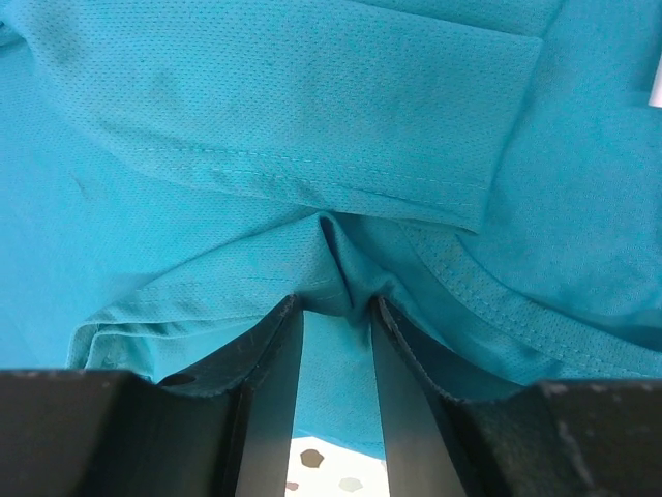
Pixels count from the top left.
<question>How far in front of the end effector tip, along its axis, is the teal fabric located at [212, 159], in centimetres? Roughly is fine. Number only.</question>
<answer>3</answer>
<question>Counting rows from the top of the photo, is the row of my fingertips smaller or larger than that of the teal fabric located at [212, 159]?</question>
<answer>larger</answer>
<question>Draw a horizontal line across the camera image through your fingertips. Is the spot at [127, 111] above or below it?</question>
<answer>above</answer>
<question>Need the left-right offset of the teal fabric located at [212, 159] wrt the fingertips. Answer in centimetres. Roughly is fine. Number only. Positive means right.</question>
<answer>-4</answer>
